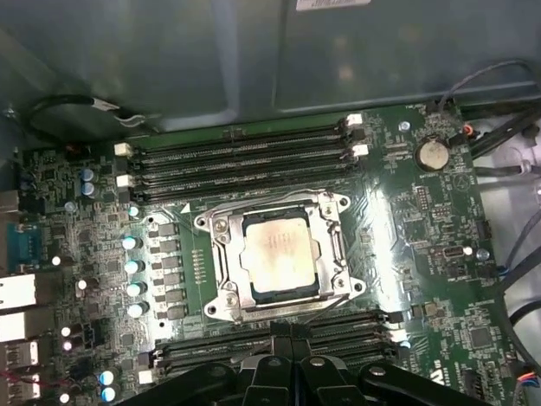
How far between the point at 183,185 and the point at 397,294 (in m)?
0.159

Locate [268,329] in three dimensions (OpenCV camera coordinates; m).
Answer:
(-0.001, 0.079, 0.214)

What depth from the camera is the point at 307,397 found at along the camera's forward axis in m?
0.101

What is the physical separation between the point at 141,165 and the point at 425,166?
19.0 centimetres

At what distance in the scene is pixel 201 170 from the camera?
0.751ft

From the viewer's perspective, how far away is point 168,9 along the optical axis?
0.423ft

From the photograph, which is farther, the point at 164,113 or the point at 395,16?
the point at 164,113

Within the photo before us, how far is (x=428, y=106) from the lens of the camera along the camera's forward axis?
0.243 metres

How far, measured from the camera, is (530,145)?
0.854 ft

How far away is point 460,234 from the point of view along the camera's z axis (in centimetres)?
23.2

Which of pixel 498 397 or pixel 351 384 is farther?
pixel 498 397

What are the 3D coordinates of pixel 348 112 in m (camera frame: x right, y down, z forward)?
(0.054, -0.063, 0.240)

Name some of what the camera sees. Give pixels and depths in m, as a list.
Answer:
- cpu (279, 260): 0.215 m
- green motherboard (426, 265): 0.227 m

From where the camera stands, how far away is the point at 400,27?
15.7 cm

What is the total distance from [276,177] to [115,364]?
15.6cm

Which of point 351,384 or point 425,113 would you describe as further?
point 425,113

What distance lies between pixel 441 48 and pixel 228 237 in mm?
162

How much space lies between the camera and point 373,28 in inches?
6.11
